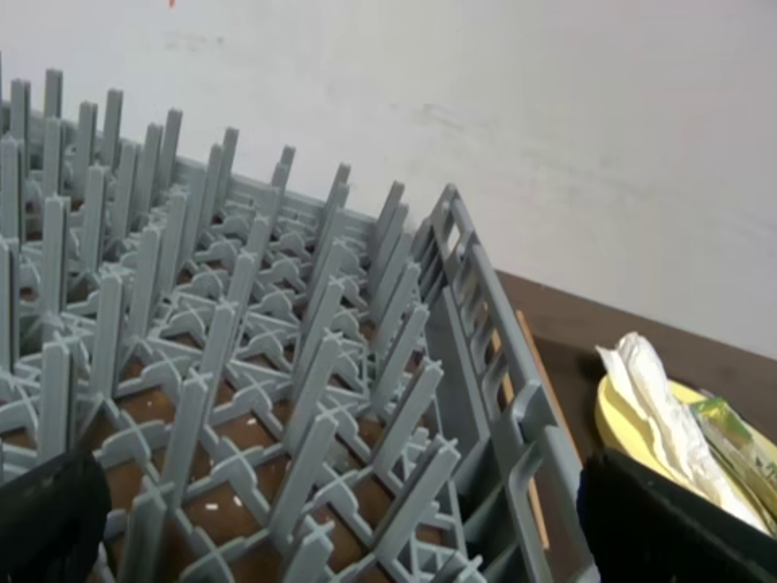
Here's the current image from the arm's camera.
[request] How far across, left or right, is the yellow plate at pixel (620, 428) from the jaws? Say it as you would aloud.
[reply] Right: twenty-three centimetres.
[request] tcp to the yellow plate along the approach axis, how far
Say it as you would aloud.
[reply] Twenty-six centimetres.
